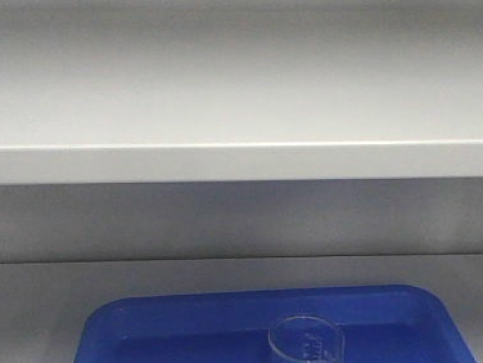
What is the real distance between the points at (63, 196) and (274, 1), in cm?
31.0
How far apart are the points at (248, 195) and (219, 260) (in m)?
0.085
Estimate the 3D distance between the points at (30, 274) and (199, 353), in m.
0.244
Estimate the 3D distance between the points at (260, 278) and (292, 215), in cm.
8.3
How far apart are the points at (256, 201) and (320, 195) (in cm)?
7.3
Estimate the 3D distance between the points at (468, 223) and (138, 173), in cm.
52.9
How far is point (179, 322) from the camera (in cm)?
59.6
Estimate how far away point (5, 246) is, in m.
0.725
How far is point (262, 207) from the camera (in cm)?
72.0
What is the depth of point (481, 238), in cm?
74.7
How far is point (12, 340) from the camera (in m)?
0.599
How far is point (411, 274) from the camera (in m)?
0.696
